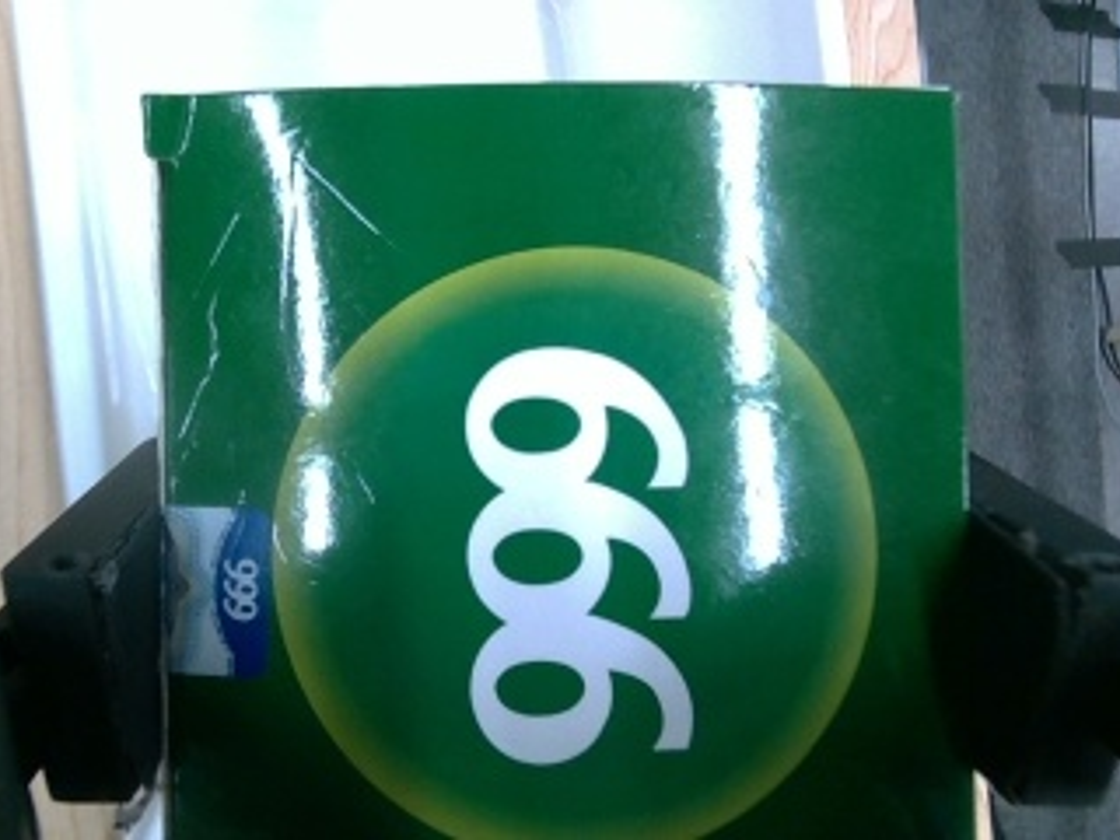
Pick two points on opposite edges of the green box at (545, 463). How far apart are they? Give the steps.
True size ≈ 7.6 cm
Opposite edges: (166, 472), (963, 455)
Size in pixels = √((963 − 166)² + (472 − 455)²) = 797 px
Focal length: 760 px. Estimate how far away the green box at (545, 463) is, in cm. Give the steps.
Distance = focal length × true size / size in pixels = 760 × 7.6 / 797 = 7.2 cm
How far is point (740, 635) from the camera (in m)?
0.072
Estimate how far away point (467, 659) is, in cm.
7.2
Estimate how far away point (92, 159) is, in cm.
25.6
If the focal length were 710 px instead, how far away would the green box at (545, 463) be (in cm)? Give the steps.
Distance = focal length × true size / size in pixels = 710 × 7.6 / 797 = 6.8 cm
